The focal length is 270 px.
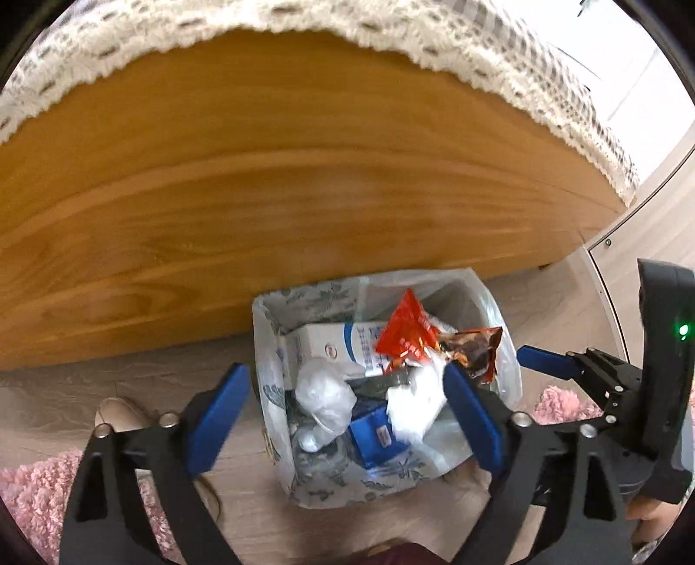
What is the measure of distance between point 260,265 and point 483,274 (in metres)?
0.395

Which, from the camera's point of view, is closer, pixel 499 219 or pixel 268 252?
pixel 268 252

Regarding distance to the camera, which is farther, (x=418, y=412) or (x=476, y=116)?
(x=418, y=412)

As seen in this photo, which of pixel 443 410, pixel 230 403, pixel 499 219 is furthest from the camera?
pixel 443 410

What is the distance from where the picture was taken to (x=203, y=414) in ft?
0.240

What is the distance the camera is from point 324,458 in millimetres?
267

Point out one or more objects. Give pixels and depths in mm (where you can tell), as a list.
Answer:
- slipper [117, 412]
- crumpled clear plastic wad [323, 396]
- red snack wrapper [406, 332]: 306 mm
- clear plastic bag [278, 434]
- white tissue wad [413, 401]: 258 mm
- blue box [373, 437]: 245 mm

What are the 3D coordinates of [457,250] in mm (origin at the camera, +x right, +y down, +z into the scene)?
(132, -50, 290)

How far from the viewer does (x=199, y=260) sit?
16.4cm

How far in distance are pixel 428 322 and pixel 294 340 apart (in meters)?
0.161

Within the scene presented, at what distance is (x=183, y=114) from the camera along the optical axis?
0.235 ft

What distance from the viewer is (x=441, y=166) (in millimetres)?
149

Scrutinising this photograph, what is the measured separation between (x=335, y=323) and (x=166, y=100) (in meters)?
0.287

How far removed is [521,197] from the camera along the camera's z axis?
0.208 metres

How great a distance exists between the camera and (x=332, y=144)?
115 millimetres

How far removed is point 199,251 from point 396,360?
9.28 inches

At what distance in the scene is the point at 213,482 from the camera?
291 millimetres

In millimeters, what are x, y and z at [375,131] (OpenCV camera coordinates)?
(15, -79, 113)
